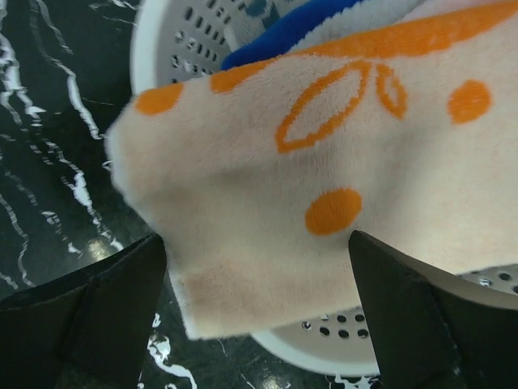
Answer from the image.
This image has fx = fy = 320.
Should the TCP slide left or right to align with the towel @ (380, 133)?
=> Right
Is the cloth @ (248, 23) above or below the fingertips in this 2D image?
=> Above
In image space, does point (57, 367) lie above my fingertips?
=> No
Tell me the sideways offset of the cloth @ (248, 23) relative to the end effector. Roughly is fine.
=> 5 mm left
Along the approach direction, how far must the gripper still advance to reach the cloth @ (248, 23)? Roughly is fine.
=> Around 111 mm
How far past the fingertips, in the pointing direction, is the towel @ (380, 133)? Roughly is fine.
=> Around 21 mm
